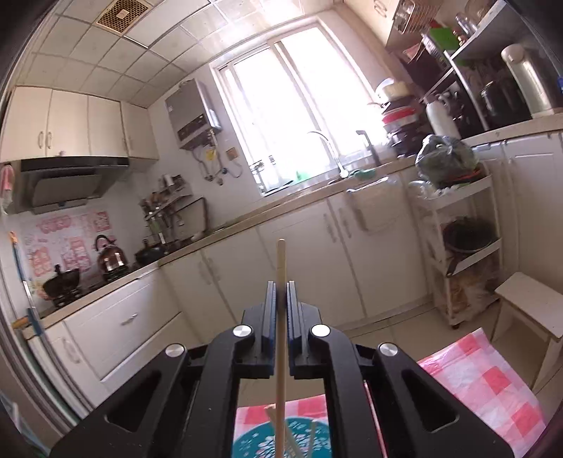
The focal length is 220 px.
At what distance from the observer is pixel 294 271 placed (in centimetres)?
108.4

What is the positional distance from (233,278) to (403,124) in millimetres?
1321

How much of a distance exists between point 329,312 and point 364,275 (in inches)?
10.98

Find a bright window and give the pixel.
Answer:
(299, 112)

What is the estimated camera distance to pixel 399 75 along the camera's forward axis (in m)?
1.056

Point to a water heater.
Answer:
(193, 112)

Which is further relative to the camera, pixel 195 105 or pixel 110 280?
pixel 195 105

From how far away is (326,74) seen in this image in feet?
4.501

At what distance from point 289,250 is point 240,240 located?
0.869ft

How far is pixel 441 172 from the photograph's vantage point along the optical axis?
0.616 m

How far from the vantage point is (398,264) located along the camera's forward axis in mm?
956

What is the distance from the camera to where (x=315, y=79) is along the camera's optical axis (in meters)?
1.399

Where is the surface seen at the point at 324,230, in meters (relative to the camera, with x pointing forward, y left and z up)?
(1.005, -0.203, 0.026)

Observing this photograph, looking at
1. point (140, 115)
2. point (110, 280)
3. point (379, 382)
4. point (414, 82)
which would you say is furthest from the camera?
point (140, 115)

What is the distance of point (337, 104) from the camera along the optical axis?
4.622 ft

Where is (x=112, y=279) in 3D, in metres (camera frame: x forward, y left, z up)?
(1.055, 1.090, -0.277)

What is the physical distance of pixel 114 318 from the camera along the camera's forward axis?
816 millimetres

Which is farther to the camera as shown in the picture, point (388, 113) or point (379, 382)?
point (388, 113)

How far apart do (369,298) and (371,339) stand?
0.216 metres

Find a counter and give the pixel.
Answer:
(246,218)
